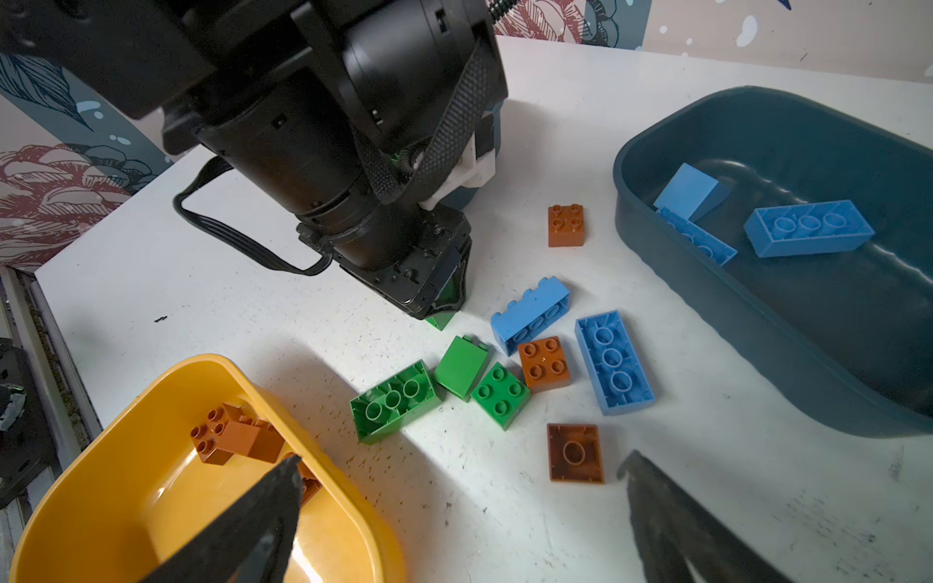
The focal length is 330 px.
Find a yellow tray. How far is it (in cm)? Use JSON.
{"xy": [137, 496], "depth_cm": 26.1}
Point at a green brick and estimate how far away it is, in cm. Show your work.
Pixel: (403, 397)
Endpoints: (356, 425), (432, 381)
Size in the image = sqrt((432 - 356)^2 + (425 - 381)^2) = 88 px
Actual size: about 6.5 cm
Depth = focal length * actual size / size in the image = 330 * 6.5 / 88 = 24.4 cm
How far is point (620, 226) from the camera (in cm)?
28.3
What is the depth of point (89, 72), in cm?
9.0
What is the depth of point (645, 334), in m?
0.26
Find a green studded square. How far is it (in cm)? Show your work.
Pixel: (461, 367)
Endpoints: (443, 357), (480, 376)
Size in the image = sqrt((480 - 443)^2 + (376 - 357)^2) = 42 px
Actual size: about 3.4 cm
Depth = focal length * actual size / size in the image = 330 * 3.4 / 42 = 26.7 cm
